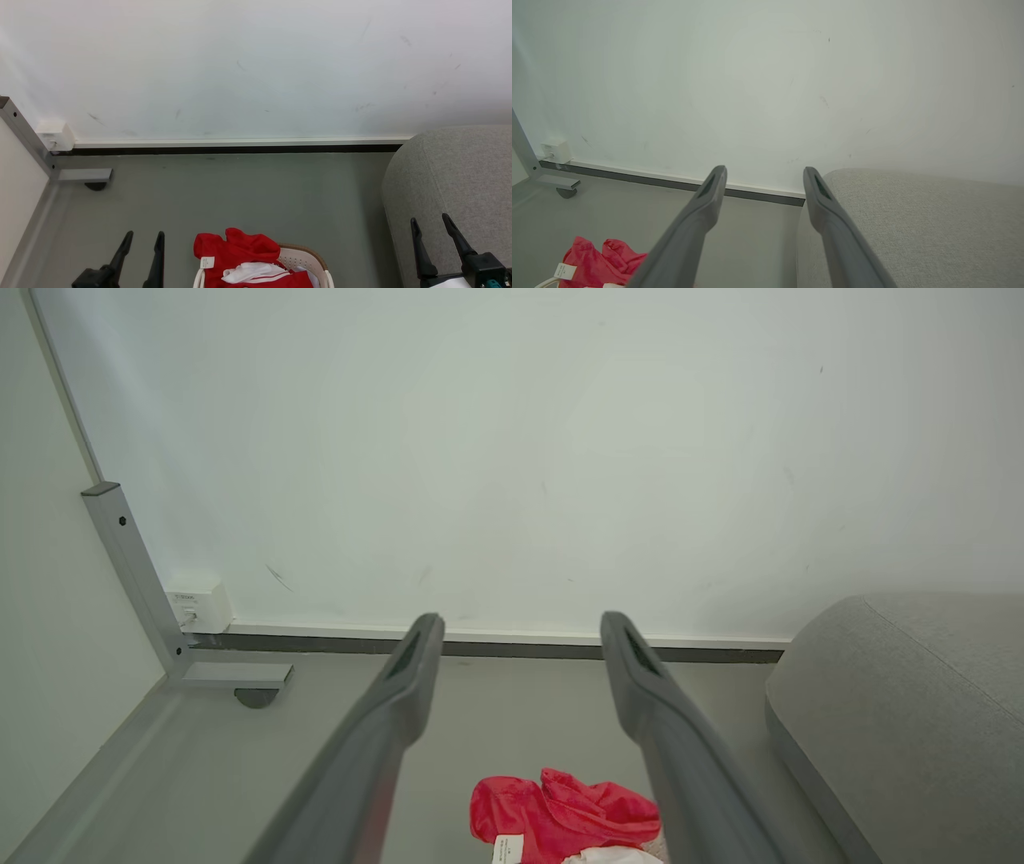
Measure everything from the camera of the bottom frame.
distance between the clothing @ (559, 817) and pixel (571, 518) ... 46.9 centimeters.
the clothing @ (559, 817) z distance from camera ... 39.3 centimeters.
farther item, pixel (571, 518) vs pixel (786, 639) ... Pixel (786, 639).
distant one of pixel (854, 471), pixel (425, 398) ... Pixel (854, 471).
